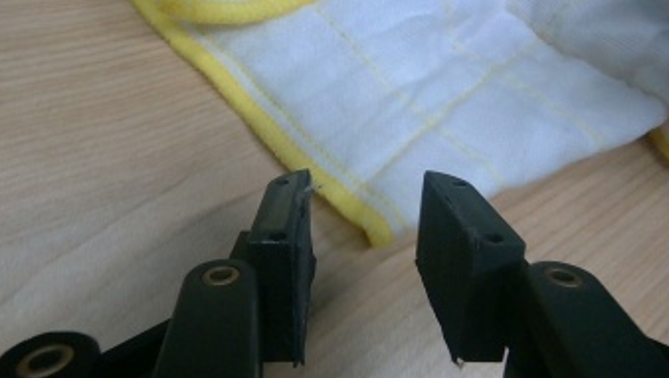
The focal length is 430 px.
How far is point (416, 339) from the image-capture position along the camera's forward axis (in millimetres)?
123

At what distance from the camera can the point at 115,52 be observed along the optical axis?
0.14m

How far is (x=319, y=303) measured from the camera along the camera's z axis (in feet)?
0.40

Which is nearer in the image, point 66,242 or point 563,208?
point 66,242

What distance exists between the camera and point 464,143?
0.15 meters

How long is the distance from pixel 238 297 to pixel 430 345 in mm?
77

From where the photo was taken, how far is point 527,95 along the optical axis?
6.72 inches

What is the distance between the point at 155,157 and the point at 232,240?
35mm

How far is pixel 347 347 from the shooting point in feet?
0.39

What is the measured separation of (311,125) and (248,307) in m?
0.09

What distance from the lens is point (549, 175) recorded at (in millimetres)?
163

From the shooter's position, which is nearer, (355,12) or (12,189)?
(12,189)

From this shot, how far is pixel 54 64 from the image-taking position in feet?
0.43

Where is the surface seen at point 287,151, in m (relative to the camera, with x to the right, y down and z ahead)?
(-0.015, -0.012, 0.139)

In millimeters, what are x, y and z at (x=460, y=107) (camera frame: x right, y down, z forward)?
(47, -31, 163)

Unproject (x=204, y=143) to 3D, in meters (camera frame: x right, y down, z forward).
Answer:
(-0.040, -0.014, 0.134)

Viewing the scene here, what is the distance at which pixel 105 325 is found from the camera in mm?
105

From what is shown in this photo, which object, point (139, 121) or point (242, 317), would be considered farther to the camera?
point (139, 121)

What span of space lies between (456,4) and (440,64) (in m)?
0.04

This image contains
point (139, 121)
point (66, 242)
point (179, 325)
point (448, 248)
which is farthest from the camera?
point (139, 121)

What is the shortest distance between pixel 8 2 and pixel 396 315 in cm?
15.9

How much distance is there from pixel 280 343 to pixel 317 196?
6.2cm

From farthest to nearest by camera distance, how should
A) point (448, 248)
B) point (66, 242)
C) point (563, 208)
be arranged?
point (563, 208), point (66, 242), point (448, 248)
